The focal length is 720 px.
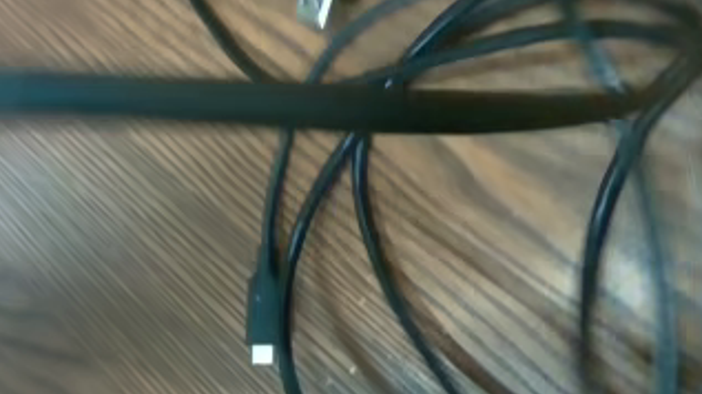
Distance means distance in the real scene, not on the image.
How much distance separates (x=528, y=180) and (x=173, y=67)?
150mm

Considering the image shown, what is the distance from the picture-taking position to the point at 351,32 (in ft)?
0.796

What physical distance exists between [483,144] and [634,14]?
0.182 ft

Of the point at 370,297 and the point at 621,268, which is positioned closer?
the point at 621,268

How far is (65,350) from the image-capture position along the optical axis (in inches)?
12.33

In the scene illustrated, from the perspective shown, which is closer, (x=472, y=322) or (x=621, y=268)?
(x=621, y=268)

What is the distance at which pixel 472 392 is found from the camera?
214 mm

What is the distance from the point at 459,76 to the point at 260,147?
0.262 ft

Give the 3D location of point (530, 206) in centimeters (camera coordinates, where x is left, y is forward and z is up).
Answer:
(-5.3, 20.7, -0.3)

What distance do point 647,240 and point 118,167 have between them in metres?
0.208

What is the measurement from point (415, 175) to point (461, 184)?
0.053ft

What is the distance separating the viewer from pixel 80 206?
311mm

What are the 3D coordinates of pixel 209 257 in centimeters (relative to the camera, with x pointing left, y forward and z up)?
(5.2, 27.2, -2.3)

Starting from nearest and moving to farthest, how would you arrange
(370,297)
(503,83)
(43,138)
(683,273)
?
(683,273) → (503,83) → (370,297) → (43,138)

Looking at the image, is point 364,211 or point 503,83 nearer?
point 503,83

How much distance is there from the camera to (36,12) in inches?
13.07

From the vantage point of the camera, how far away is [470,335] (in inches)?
8.47

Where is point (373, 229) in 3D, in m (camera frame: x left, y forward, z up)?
(-0.008, 0.234, -0.011)

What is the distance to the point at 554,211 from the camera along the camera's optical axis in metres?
0.203

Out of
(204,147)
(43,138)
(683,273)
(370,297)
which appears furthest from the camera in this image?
(43,138)

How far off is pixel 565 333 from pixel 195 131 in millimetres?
157

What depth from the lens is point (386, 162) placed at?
0.234 m

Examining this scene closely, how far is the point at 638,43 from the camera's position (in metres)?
0.193
